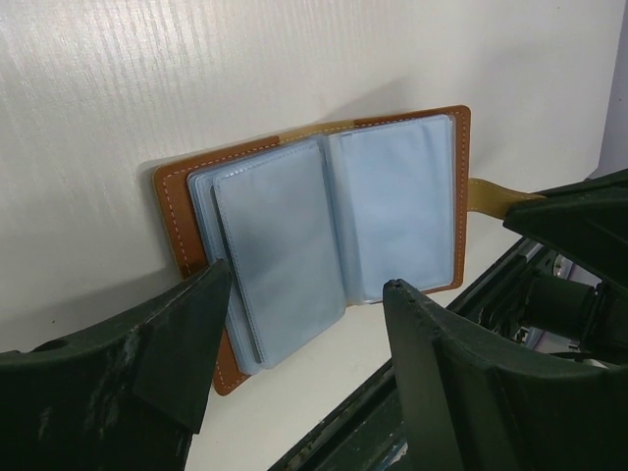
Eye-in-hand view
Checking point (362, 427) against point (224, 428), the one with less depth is point (224, 428).
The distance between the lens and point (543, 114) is 38cm.
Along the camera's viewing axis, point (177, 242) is 14cm out.
